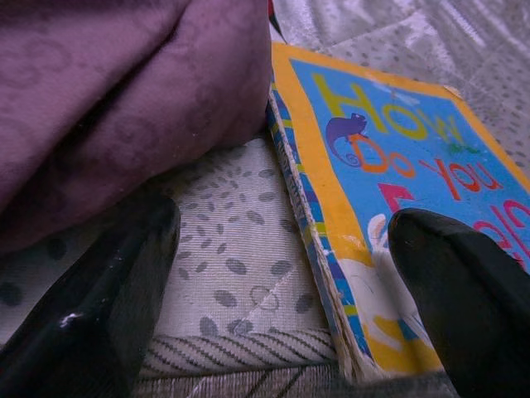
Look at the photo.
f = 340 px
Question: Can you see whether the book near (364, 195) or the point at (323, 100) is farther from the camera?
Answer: the point at (323, 100)

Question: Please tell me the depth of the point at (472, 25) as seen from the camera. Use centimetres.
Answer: approx. 36.8 centimetres

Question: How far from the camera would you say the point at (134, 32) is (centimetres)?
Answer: approx. 7.9 centimetres

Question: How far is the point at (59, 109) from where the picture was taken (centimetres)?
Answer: approx. 6.7 centimetres

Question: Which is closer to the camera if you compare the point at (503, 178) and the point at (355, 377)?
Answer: the point at (355, 377)

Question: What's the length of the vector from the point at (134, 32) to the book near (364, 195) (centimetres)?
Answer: approx. 10.0 centimetres

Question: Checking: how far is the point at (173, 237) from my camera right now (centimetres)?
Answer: approx. 9.7 centimetres

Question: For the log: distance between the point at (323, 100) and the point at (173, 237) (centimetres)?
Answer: approx. 11.5 centimetres

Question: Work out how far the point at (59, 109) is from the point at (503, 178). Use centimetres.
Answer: approx. 21.7 centimetres

